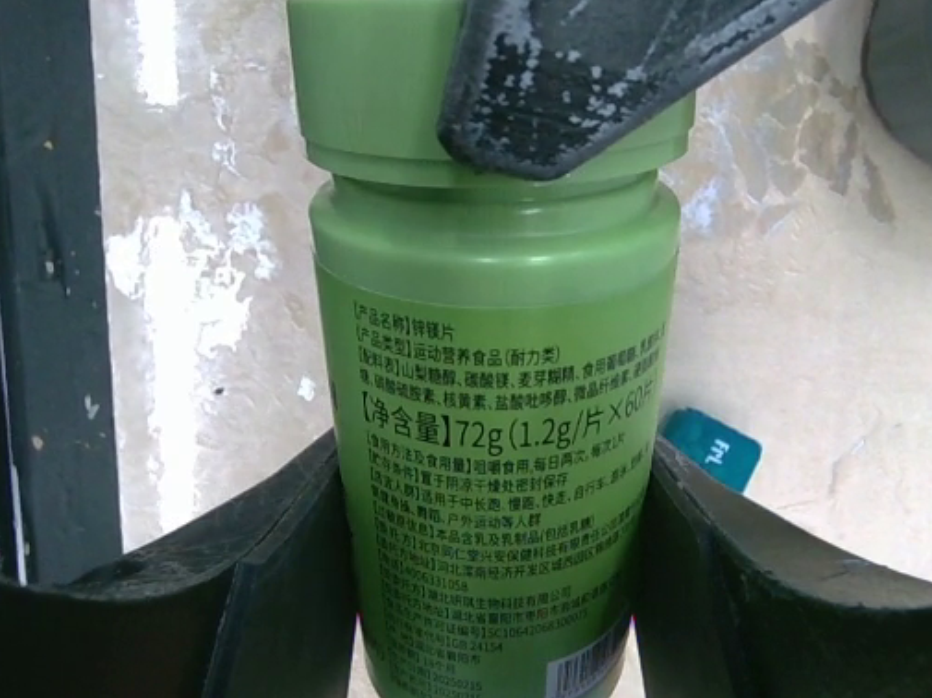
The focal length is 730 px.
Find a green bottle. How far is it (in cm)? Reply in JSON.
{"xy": [495, 307], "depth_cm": 8.1}
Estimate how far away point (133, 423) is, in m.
0.274
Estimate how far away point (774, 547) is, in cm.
8.4
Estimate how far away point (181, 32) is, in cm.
26.4
